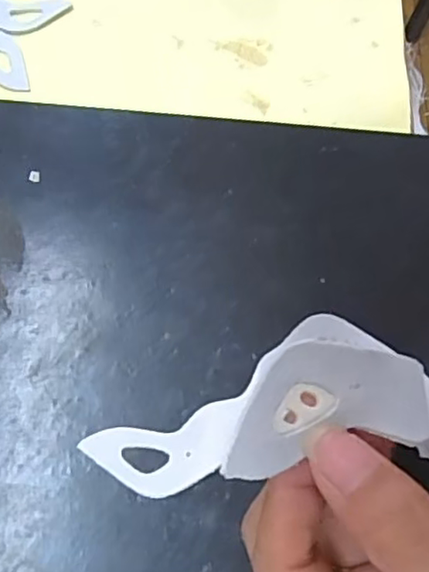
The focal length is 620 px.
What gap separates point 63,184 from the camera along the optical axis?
0.295 metres

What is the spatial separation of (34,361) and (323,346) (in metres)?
0.144

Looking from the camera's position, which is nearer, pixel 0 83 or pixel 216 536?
pixel 216 536

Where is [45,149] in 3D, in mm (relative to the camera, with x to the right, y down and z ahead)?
(-83, -67, 301)

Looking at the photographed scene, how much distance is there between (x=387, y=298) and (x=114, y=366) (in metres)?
0.128

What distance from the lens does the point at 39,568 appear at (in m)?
0.234

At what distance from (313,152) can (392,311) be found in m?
0.090

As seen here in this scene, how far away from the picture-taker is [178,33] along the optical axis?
0.366m

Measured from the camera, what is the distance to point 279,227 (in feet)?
0.981

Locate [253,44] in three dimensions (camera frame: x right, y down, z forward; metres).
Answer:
(0.023, -0.144, 0.370)

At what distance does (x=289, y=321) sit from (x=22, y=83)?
0.661 ft

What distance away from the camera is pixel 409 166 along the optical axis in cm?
32.0

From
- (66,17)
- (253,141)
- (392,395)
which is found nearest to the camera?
(392,395)

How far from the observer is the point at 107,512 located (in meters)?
0.244

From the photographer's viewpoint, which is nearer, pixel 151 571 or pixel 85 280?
pixel 151 571

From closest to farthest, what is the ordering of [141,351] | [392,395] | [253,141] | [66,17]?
[392,395] < [141,351] < [253,141] < [66,17]

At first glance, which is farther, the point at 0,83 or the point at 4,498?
the point at 0,83

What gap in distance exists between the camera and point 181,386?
266 mm

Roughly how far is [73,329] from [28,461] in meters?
0.057

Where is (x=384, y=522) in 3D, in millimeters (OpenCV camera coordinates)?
(38, 53, 142)

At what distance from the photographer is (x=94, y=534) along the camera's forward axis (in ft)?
0.790

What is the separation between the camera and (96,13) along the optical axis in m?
0.363

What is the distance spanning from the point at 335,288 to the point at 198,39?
17.9cm
